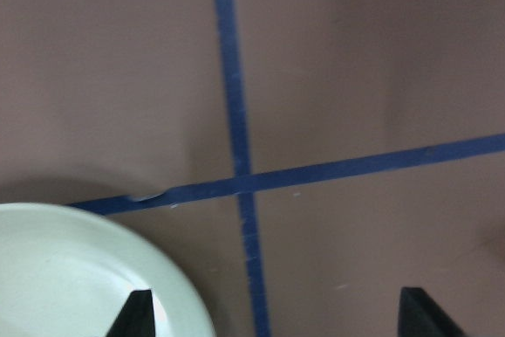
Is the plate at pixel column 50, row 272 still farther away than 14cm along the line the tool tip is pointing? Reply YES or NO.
NO.
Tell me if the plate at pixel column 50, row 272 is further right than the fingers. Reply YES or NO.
NO.
